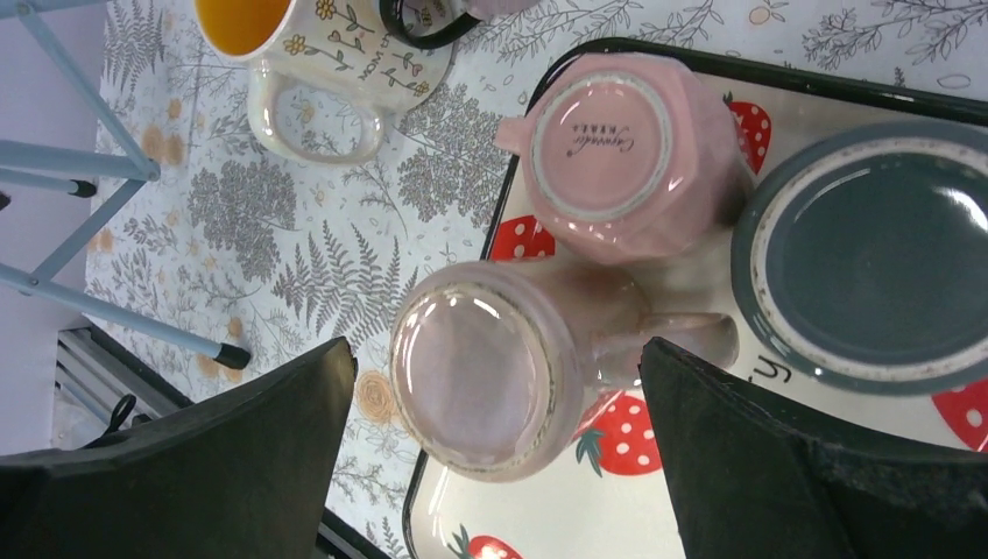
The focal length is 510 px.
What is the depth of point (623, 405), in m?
0.28
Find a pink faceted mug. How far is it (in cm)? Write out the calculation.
Pixel: (622, 140)
Edges: (575, 62), (682, 251)
Span in pixels = √((682 − 575)² + (251 − 62)²) = 217 px
Physical span ≈ 7.4 cm
Depth = focal length × physical span / span in pixels = 510 × 7.4 / 217 = 17.4 cm
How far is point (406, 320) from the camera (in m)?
0.20
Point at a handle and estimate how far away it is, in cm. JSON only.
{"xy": [269, 84], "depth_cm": 25.2}
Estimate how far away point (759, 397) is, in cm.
9.5
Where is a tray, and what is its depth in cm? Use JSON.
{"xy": [585, 511], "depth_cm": 29.3}
